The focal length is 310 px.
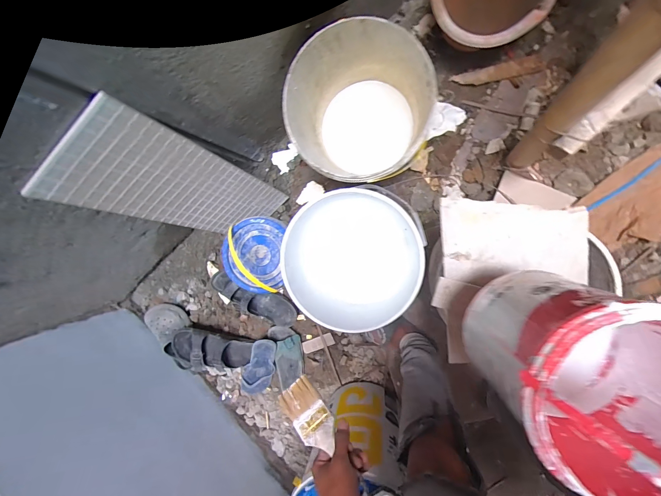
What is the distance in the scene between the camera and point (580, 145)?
1.851ft

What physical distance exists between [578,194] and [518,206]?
46.3 cm

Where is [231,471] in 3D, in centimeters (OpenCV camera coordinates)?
(-28.1, 63.4, 88.4)

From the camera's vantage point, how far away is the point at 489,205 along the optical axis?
0.563 metres

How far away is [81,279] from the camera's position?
2.330 feet

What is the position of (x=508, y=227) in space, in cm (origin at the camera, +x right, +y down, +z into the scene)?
(32.0, -3.7, 56.0)

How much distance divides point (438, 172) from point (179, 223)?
28.82 inches

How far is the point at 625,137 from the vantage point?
2.777 feet

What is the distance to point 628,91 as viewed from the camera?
1.770 ft

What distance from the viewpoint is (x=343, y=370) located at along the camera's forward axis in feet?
3.435

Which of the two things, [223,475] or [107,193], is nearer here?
[107,193]

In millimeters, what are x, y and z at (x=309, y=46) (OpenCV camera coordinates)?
(-43, -403, 622)

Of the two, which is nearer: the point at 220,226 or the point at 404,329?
the point at 220,226

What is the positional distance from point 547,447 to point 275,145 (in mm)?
913

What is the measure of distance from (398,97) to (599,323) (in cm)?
80.0

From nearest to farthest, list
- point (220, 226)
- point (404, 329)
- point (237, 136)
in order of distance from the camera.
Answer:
1. point (237, 136)
2. point (220, 226)
3. point (404, 329)

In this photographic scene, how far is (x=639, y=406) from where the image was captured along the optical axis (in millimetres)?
355

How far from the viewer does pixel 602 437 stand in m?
0.223

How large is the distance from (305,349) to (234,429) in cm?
33.9

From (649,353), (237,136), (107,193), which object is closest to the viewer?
(649,353)

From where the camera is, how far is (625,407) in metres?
0.367

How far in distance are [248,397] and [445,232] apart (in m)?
0.917

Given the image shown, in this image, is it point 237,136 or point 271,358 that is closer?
point 237,136
